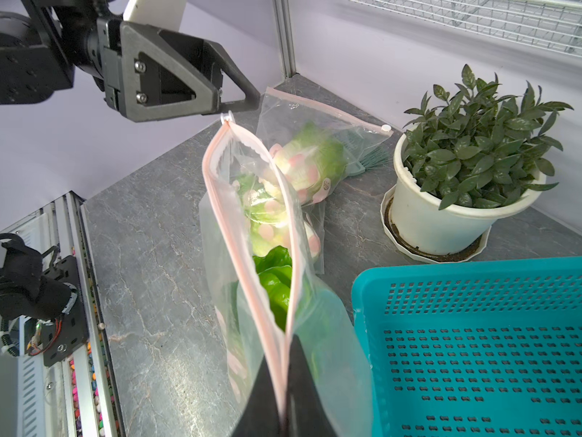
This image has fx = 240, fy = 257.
point <520, 46> camera distance:
0.347 metres.
camera depth of point <489, 394>:
0.313 metres.
point <200, 108> or point <21, 347> farther away:
Point <21, 347>.
nearest to cam (point <370, 92>|point <365, 296>):
Point <365, 296>.
estimated depth of point <66, 177>:
0.591 metres.
